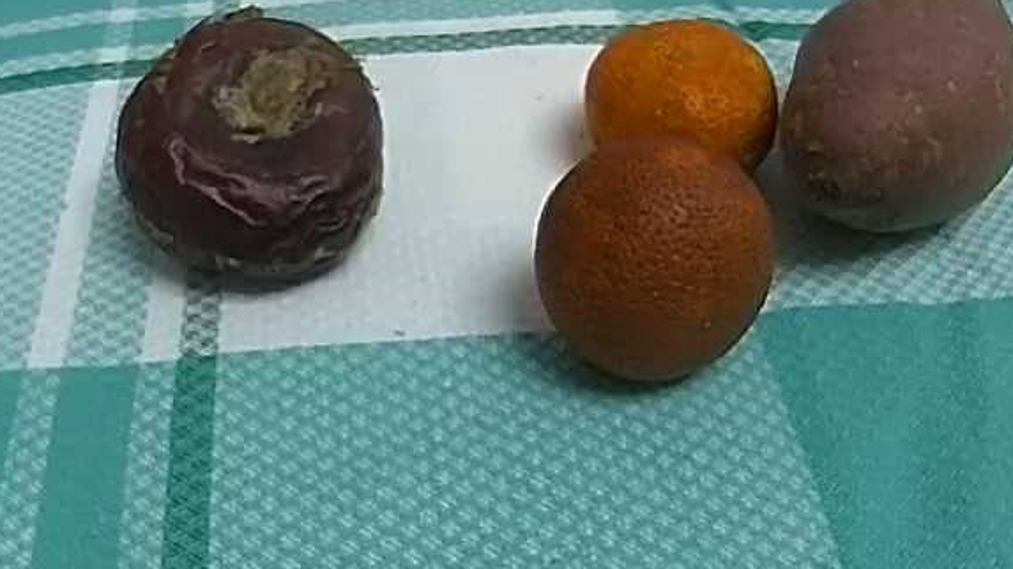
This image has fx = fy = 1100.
### Pulling the dark fruit seen at 246,151 to centre it in the picture: is the leading edge its right or left side? Return JSON.
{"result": "right"}

### Would rotating the camera to the right push the dark fruit seen at 246,151 further from the centre of view? Return JSON.
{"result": "yes"}

